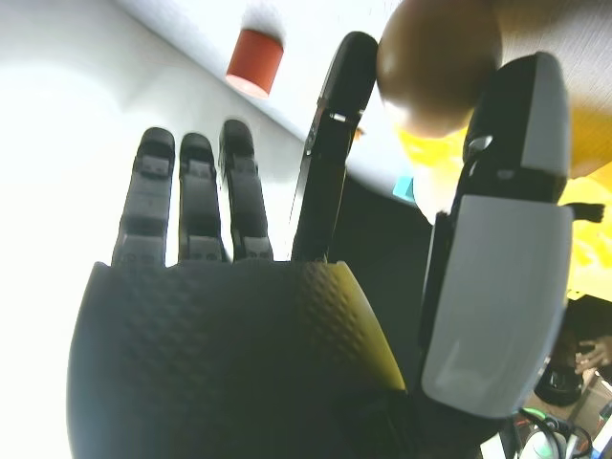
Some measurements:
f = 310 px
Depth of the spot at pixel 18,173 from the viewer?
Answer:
255 millimetres
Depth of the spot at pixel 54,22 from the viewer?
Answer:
248 millimetres
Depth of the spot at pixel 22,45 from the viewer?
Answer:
238 millimetres
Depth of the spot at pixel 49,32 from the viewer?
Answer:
247 millimetres
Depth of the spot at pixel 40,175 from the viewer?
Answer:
266 millimetres
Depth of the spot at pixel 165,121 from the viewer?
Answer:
322 millimetres
